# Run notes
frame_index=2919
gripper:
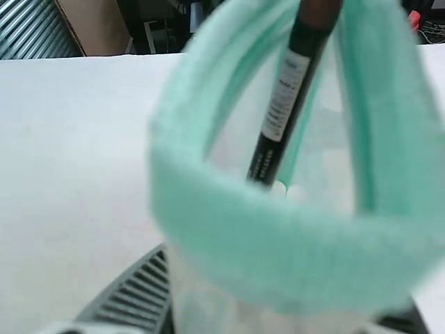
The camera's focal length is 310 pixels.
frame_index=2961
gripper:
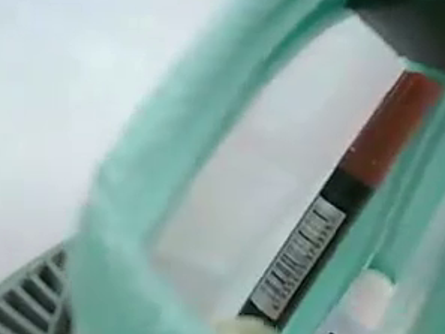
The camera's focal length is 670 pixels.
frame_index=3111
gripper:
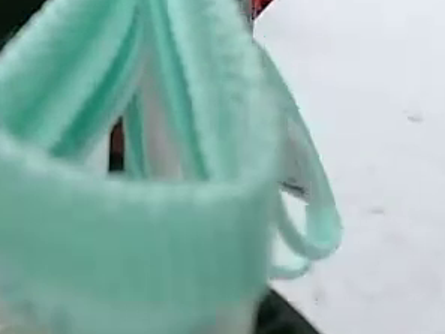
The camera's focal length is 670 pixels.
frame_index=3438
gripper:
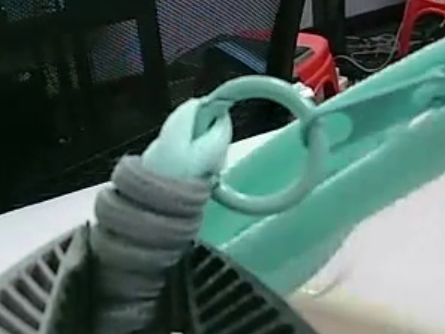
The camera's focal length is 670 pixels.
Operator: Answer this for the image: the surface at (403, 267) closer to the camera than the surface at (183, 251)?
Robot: No
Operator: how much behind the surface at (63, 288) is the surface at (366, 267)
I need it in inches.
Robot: Roughly 12.1 inches farther from the camera.
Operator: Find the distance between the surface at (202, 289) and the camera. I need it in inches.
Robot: Roughly 4.3 inches.
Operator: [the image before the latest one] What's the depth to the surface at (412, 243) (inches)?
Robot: Maybe 15.0 inches.
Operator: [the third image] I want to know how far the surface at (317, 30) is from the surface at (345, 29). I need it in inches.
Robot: Approximately 1.2 inches.
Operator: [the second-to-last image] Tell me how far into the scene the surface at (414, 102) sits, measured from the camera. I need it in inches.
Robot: Its depth is about 17.7 inches.
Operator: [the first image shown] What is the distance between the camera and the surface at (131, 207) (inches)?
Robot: That's 11.5 inches.
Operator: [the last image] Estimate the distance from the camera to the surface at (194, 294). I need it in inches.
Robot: Estimated at 4.2 inches.
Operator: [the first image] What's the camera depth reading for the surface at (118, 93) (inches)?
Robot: I'd say 16.3 inches.
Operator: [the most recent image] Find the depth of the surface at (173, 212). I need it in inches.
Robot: The surface at (173, 212) sits about 4.7 inches away.
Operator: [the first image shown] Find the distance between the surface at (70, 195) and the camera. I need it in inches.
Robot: The camera is 12.2 inches from the surface at (70, 195).
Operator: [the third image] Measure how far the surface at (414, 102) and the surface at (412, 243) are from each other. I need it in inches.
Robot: Somewhere around 4.3 inches.
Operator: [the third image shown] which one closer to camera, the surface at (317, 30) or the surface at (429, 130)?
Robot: The surface at (429, 130) is closer.
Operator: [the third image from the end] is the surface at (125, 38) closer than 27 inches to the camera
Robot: Yes
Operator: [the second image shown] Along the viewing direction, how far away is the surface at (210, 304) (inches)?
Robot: The camera is 10.9 inches from the surface at (210, 304).
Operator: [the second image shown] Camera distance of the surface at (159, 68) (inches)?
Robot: About 15.3 inches from the camera.
